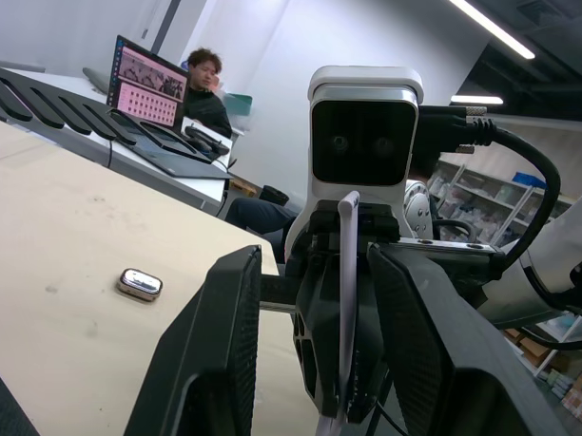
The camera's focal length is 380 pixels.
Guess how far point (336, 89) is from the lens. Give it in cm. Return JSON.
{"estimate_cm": 14.8}

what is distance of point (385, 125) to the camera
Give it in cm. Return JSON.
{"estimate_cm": 15.0}

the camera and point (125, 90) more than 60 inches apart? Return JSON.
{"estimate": false}

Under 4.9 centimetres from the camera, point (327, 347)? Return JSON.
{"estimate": false}

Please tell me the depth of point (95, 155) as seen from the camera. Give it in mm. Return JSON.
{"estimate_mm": 841}

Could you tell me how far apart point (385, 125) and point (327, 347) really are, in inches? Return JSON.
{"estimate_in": 3.7}

